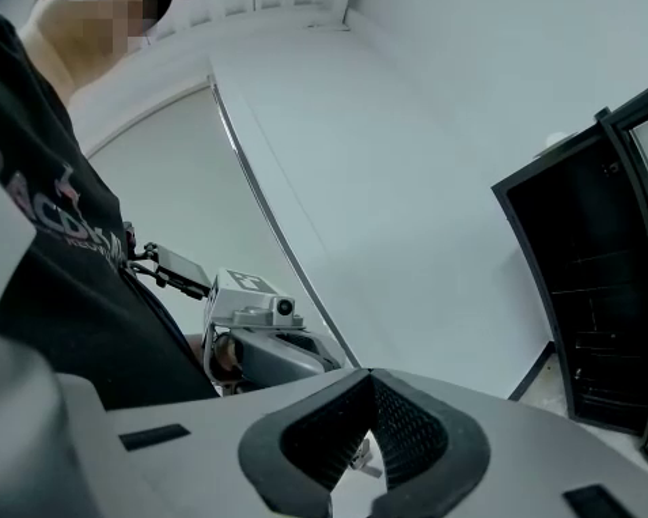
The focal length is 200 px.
1. closer to camera: the spot at x=419, y=435 or the spot at x=510, y=186? Format: JSON
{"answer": "spot at x=419, y=435"}
2. The spot at x=481, y=288 closer than 2 m to the lens? Format: JSON
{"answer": true}
3. Report the depth value at the spot at x=478, y=280. (in meters) Format: JSON
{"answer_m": 0.689}
4. Depth of the spot at x=508, y=239 from the viewer (meters)? Format: JSON
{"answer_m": 0.715}
5. Estimate the camera's range to the spot at x=412, y=438. (in meters) Format: JSON
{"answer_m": 0.060}
6. Give me the range from the camera to the spot at x=408, y=397. (in meters) Format: JSON
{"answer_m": 0.067}
